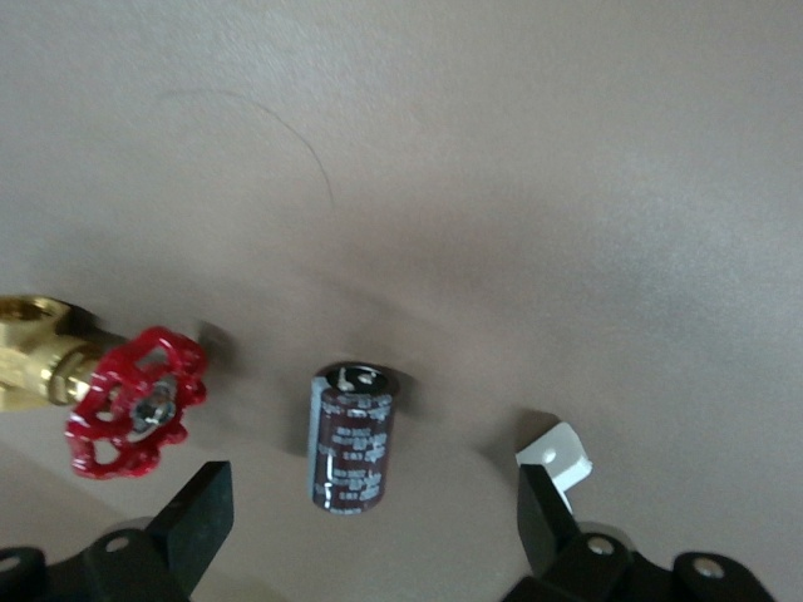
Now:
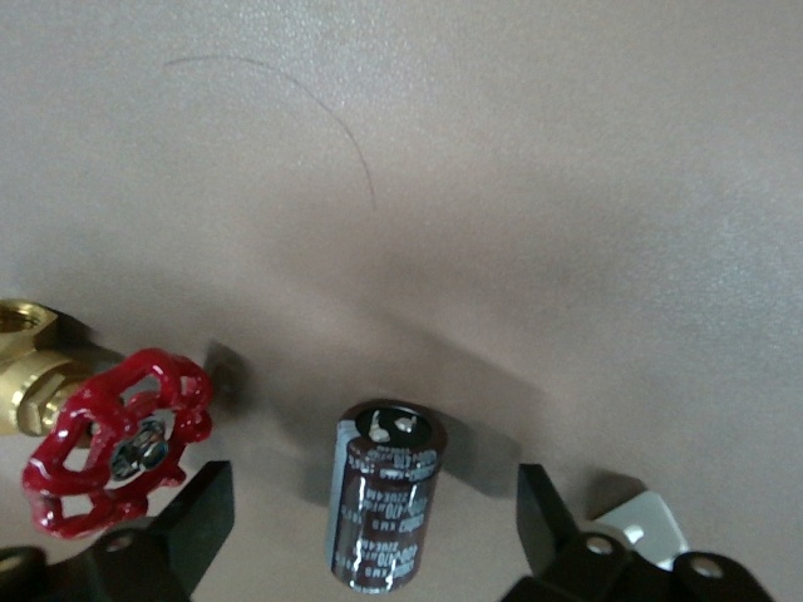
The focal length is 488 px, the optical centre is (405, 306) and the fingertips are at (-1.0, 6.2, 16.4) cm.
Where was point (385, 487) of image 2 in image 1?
[352, 424]
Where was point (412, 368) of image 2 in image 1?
[369, 334]
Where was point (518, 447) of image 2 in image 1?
[458, 392]
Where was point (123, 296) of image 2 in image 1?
[126, 288]
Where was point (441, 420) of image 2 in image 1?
[395, 376]
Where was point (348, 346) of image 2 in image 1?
[317, 319]
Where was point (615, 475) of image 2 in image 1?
[534, 412]
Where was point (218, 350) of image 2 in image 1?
[209, 329]
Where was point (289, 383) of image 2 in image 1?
[269, 352]
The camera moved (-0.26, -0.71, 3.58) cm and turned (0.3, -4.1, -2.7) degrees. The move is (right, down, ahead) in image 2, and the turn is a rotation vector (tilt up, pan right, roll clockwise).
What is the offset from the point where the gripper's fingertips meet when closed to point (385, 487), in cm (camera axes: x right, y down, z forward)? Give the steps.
In image 1: (352, 424)
Lens distortion: small
With the camera's turn undone = (352, 424) rotated by (-0.3, 4.1, 2.7) degrees = (382, 424)
Disparity in y = 424 - 487 = -63 px
Pixels from centre = 424 - 306 = 118 px
Depth = (focal length · move down - pixels from centre · move ahead) / disparity = (488 · (-0.71) - 118 · 3.58) / (-63) = (-346.48 - 422.44) / (-63) = -768.92 / (-63) = 12.2 cm
Right of the camera = (x - centre x) · depth / focal length = (385 - 405) · 12.2 / 488 = -0.5 cm
Down from the camera = (y - centre y) · depth / focal length = (487 - 306) · 12.2 / 488 = 4.5 cm
Offset = (right, down, depth) - fingertips = (-0.5, 4.5, 12.2) - (-1.0, 6.2, 16.4) = (0.5, -1.7, -4.2) cm
Between the fingers? no
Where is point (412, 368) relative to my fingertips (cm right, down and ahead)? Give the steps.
In image 1: (369, 334)
Lens distortion: small
With the camera's turn undone = (369, 334) rotated by (-0.3, 4.1, 2.7) degrees = (403, 336)
Disparity in y = 336 - 368 = -32 px
Pixels from centre = 336 - 306 = 30 px
Depth = (focal length · move down - pixels from centre · move ahead) / disparity = (488 · (-0.71) - 30 · 3.58) / (-32) = (-346.48 - 107.4) / (-32) = -453.88 / (-32) = 14.2 cm
Right of the camera = (x - centre x) · depth / focal length = (412 - 405) · 14.2 / 488 = 0.2 cm
Down from the camera = (y - centre y) · depth / focal length = (368 - 306) · 14.2 / 488 = 1.8 cm
Offset = (right, down, depth) - fingertips = (0.2, 1.8, 14.2) - (-1.0, 6.2, 16.4) = (1.2, -4.4, -2.2) cm
Between the fingers? no
